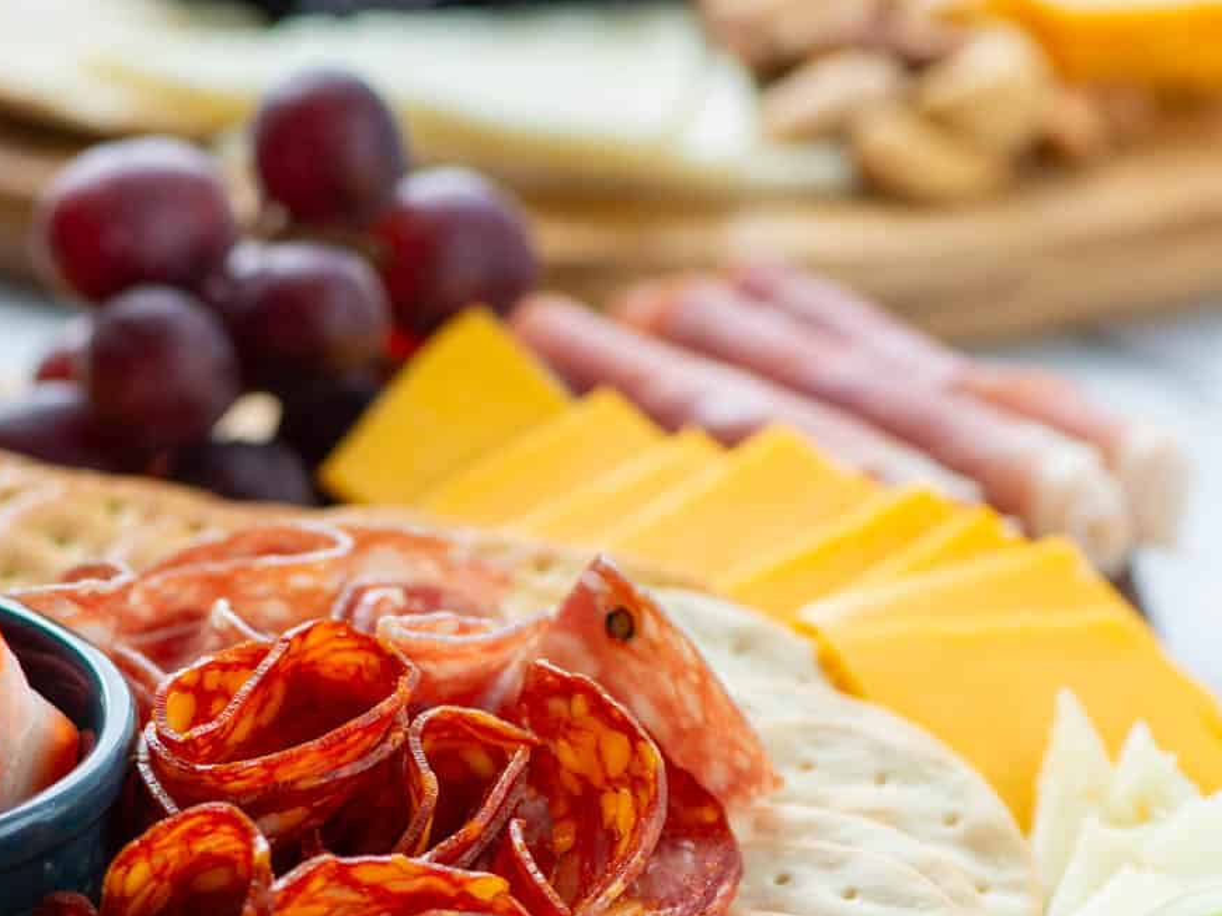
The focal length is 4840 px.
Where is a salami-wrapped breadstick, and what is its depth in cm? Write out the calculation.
Position in the image: (902, 410)
Opposite edges: (634, 289), (1130, 521)
Apparent span = sqrt((1130 - 634)^2 + (521 - 289)^2) = 548 px
Real span: about 7.8 cm
Distance from the camera = focal length * real span / apparent span = 4840 * 7.8 / 548 = 68.9 cm
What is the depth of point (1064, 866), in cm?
56.0
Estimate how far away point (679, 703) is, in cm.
54.0
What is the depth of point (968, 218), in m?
0.839
